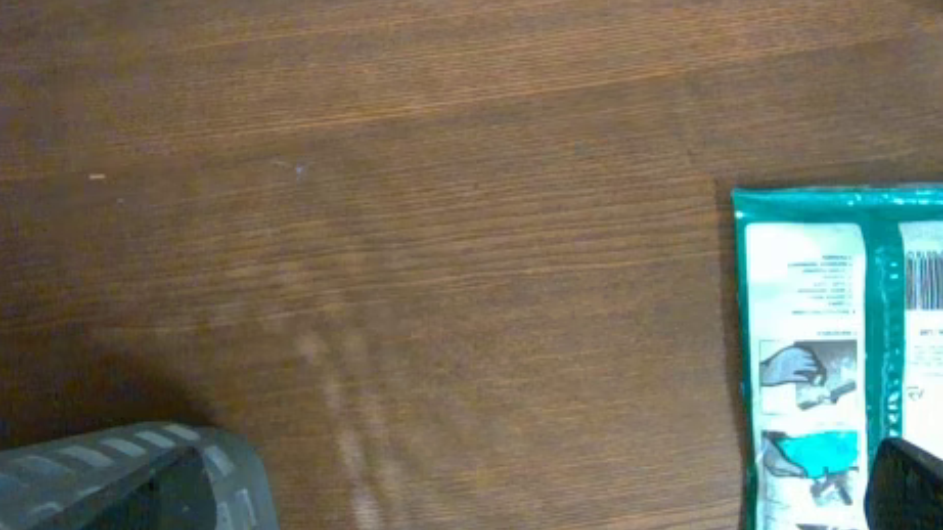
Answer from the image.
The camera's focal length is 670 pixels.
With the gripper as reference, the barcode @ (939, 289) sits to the right.
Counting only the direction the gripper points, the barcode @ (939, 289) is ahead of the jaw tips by 231 mm.
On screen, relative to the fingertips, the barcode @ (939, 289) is higher.
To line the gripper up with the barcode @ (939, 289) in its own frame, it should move 207 mm right and 100 mm down.
